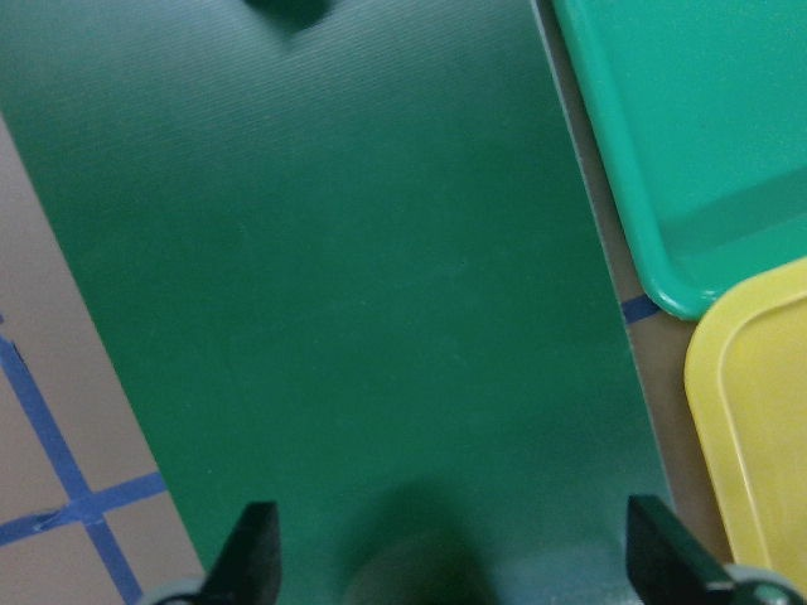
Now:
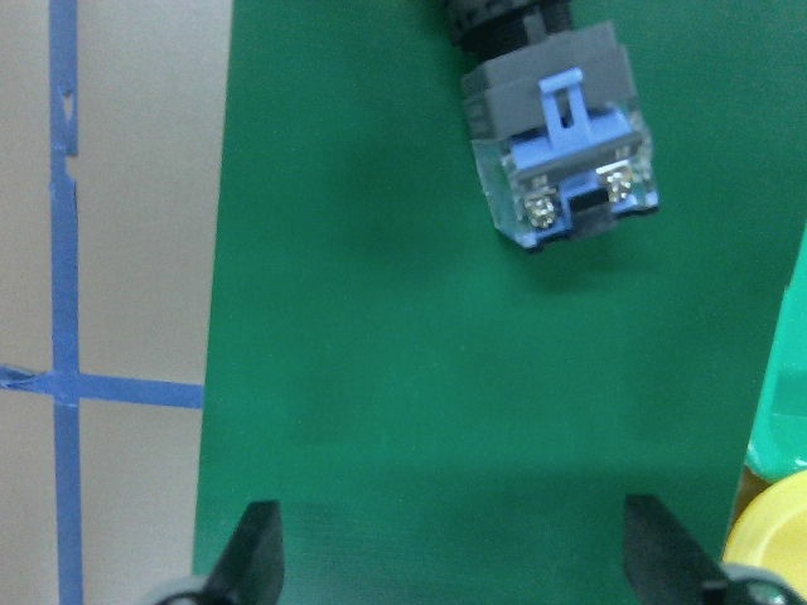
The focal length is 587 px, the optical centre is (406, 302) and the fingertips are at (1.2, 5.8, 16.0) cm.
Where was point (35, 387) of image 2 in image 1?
[63, 520]
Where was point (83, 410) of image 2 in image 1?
[109, 520]
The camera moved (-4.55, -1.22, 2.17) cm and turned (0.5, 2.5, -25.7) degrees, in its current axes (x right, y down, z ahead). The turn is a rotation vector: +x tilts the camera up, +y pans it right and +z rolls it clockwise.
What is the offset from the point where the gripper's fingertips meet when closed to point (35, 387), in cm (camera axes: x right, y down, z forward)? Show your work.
Match in image 1: (63, 520)
Lens distortion: small
With the camera's turn undone = (63, 520) rotated by (-0.5, -2.5, 25.7) degrees = (-37, 350)
Parallax in x = -37 - 35 = -72 px
Pixels from centre = -37 - 406 = -443 px
Depth = (focal length * move right - pixels from centre * move ahead) / parallax = (587 * (-4.55) - (-443) * 2.17) / (-72) = (-2670.85 - (-961.31)) / (-72) = -1709.54 / (-72) = 23.7 cm
Right of the camera = (x - centre x) * depth / focal length = (35 - 406) * 23.7 / 587 = -15.0 cm
Down from the camera = (y - centre y) * depth / focal length = (387 - 302) * 23.7 / 587 = 3.4 cm
From the fingertips = (right, down, depth) - fingertips = (-15.0, 3.4, 23.7) - (1.2, 5.8, 16.0) = (-16.2, -2.4, 7.7) cm
Between the fingers? no
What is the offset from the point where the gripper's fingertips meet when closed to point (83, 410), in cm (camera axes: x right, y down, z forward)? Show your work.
Match in image 1: (109, 520)
Lens distortion: small
With the camera's turn undone = (109, 520) rotated by (-0.5, -2.5, 25.7) degrees = (7, 371)
Parallax in x = 7 - 83 = -76 px
Pixels from centre = 7 - 406 = -399 px
Depth = (focal length * move right - pixels from centre * move ahead) / parallax = (587 * (-4.55) - (-399) * 2.17) / (-76) = (-2670.85 - (-865.83)) / (-76) = -1805.02 / (-76) = 23.8 cm
Right of the camera = (x - centre x) * depth / focal length = (83 - 406) * 23.8 / 587 = -13.1 cm
Down from the camera = (y - centre y) * depth / focal length = (410 - 302) * 23.8 / 587 = 4.4 cm
From the fingertips = (right, down, depth) - fingertips = (-13.1, 4.4, 23.8) - (1.2, 5.8, 16.0) = (-14.3, -1.4, 7.8) cm
Between the fingers? no
